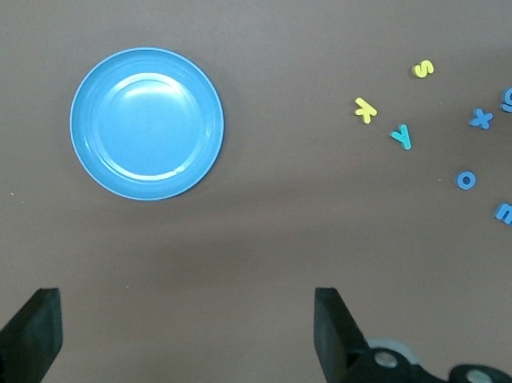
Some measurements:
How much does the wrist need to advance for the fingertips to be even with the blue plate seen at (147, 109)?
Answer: Counting only the direction the gripper points, the blue plate seen at (147, 109) is ahead of the jaw tips by 0.409 metres.
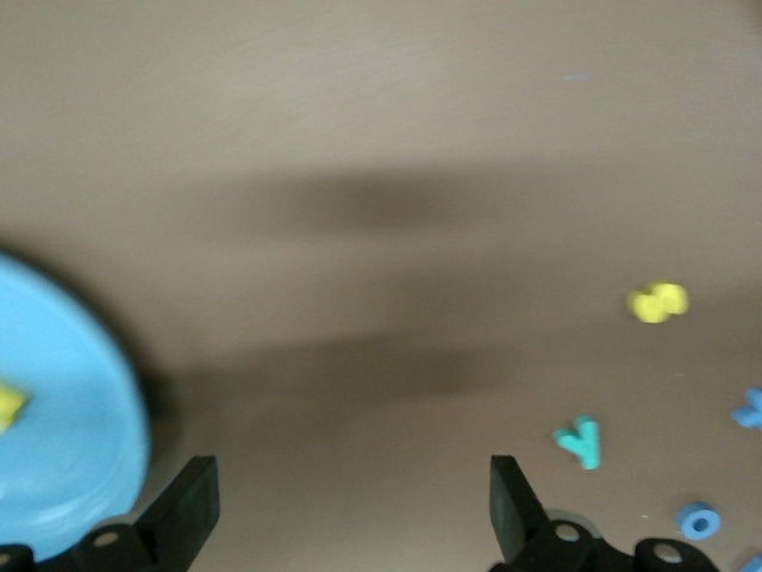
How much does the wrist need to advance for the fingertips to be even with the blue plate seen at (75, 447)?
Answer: Counting only the direction the gripper points, the blue plate seen at (75, 447) is ahead of the jaw tips by 0.086 metres.
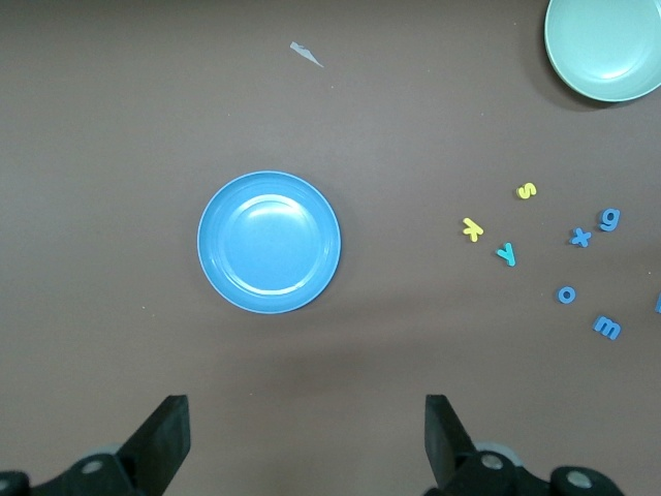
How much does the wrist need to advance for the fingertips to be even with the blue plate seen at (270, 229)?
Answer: Counting only the direction the gripper points, the blue plate seen at (270, 229) is ahead of the jaw tips by 0.409 metres.
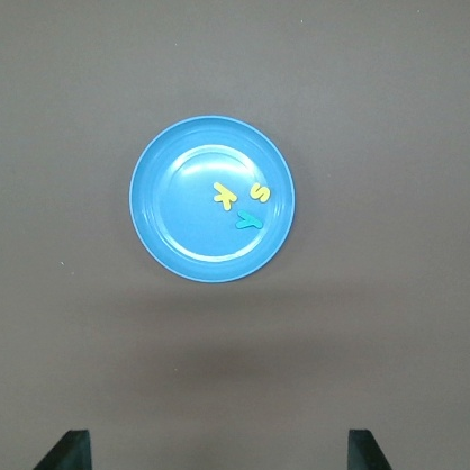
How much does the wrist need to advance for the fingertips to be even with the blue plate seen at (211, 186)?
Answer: Counting only the direction the gripper points, the blue plate seen at (211, 186) is ahead of the jaw tips by 0.383 metres.
